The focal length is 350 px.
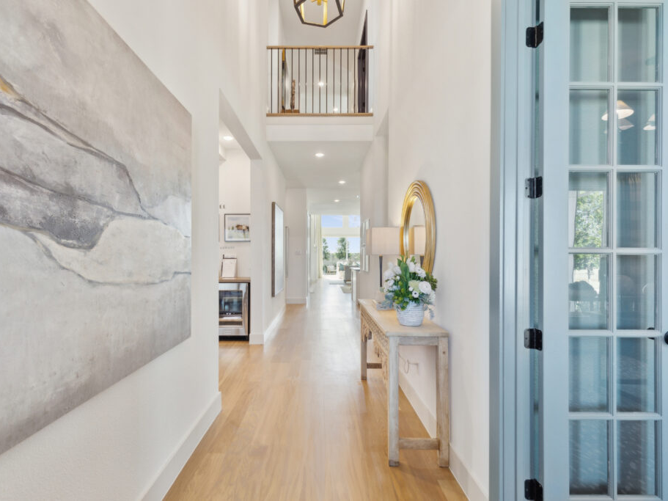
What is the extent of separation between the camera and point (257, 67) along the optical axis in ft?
14.2

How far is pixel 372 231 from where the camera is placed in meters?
3.46

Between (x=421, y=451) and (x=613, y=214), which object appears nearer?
(x=613, y=214)

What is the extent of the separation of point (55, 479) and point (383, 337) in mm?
1731

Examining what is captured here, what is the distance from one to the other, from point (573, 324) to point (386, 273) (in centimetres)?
109

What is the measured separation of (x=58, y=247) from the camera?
103 centimetres

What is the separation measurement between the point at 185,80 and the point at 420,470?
8.84 ft

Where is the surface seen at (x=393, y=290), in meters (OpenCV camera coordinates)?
(0.38, 0.26, 2.31)

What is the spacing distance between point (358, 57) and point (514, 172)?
684 centimetres

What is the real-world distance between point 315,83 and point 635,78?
9.38 m

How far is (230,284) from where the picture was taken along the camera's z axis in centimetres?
490

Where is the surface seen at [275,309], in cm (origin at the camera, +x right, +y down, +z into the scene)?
(-102, 102, 606)

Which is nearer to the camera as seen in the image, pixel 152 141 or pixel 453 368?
pixel 152 141

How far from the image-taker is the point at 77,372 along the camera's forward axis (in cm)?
112

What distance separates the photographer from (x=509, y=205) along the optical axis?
1.62m

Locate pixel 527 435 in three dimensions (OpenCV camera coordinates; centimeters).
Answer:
(85, 81, 160)

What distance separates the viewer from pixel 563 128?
1.55 metres

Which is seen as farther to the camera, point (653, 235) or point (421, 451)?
point (421, 451)

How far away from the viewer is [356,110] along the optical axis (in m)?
6.37

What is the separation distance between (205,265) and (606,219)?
2.26m

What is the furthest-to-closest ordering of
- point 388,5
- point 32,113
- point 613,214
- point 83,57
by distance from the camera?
point 388,5, point 613,214, point 83,57, point 32,113

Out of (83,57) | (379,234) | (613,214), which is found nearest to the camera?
(83,57)

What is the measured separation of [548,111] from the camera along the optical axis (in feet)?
5.11
